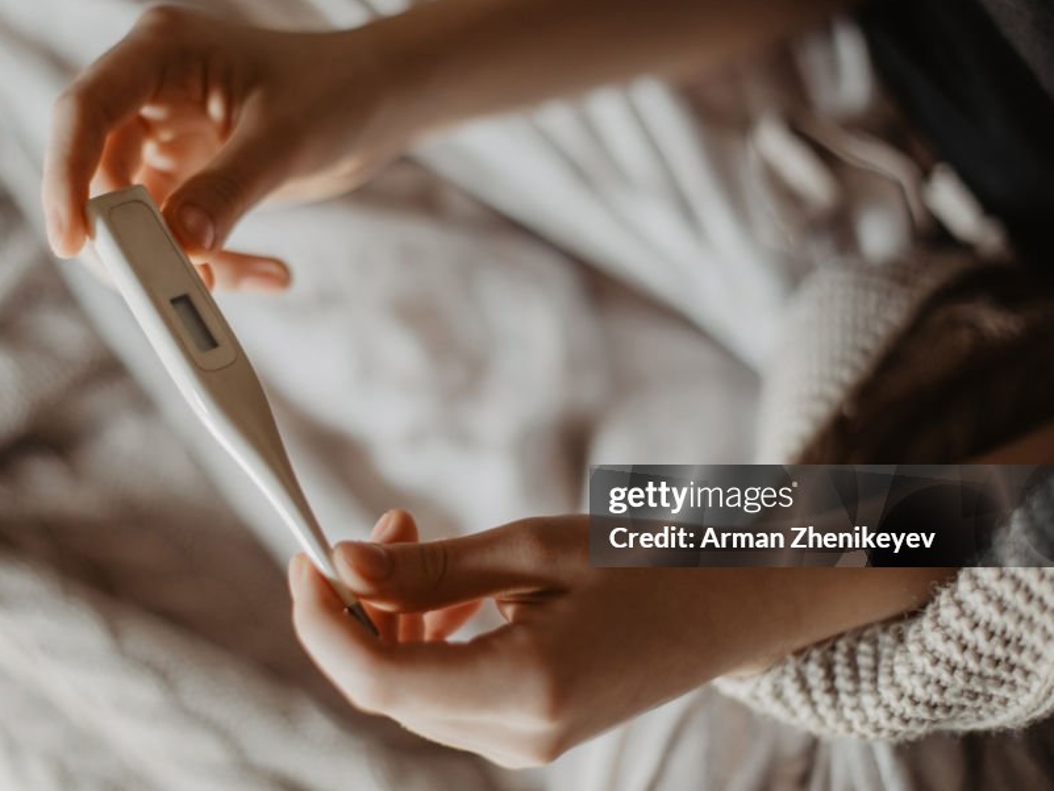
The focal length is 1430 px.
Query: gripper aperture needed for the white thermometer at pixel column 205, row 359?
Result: 1.8 centimeters
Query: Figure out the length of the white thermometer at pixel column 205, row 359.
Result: 11.8 centimeters
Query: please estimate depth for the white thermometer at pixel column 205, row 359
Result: 32.8 centimeters
